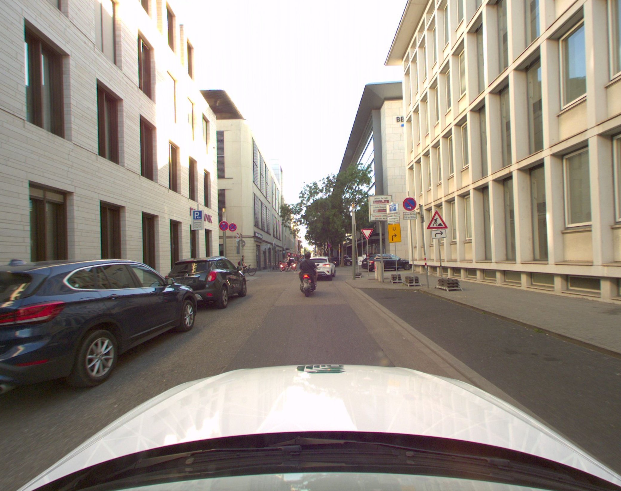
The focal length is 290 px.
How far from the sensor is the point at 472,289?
10.1 meters

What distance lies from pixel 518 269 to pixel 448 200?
234 inches

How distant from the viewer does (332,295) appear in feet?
36.3

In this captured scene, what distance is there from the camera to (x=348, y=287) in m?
13.7

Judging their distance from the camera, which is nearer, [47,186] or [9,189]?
[9,189]

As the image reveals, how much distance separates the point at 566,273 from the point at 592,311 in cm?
205

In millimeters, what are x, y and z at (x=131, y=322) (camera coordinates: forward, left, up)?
(4351, 2665, -1132)

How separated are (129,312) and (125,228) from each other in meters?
8.49

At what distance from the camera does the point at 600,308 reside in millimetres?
6041

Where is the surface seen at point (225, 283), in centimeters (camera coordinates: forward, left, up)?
(940, 272, -121)

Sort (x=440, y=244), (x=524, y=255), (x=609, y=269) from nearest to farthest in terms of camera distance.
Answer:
1. (x=609, y=269)
2. (x=524, y=255)
3. (x=440, y=244)

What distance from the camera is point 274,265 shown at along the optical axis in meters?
40.8

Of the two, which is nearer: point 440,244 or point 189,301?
point 189,301

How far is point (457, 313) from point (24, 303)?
7.62 meters

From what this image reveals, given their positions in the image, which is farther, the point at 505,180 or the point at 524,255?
the point at 505,180

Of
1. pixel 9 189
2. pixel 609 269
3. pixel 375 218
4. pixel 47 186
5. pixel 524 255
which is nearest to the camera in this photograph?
pixel 609 269

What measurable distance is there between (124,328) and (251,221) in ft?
102

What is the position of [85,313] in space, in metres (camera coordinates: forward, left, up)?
(3.53, 2.70, -0.81)

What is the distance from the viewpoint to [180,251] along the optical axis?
16035mm

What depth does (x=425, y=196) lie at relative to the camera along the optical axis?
1717 centimetres

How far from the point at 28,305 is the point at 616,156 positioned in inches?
427

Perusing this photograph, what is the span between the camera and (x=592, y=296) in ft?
22.9

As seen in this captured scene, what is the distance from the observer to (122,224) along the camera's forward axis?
1125cm
